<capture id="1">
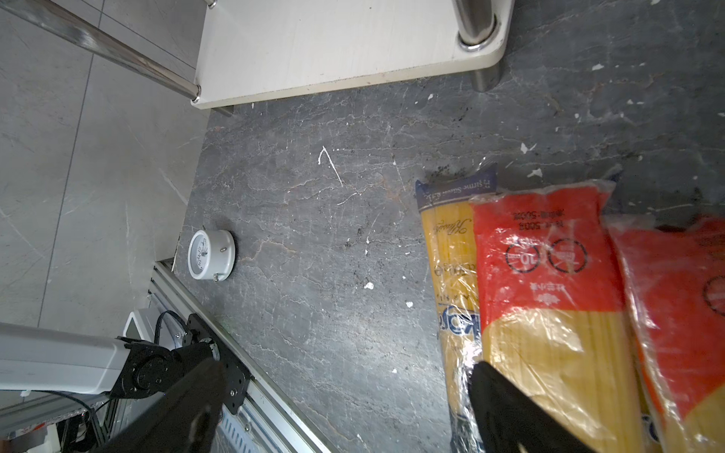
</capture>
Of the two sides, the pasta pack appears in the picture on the right.
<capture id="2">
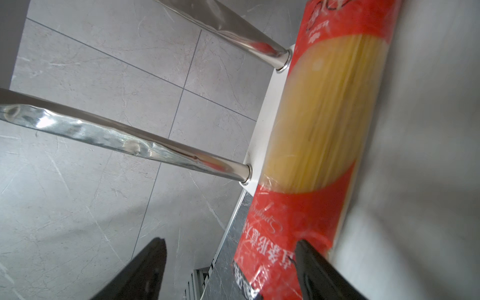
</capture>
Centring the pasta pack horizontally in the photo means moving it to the left.
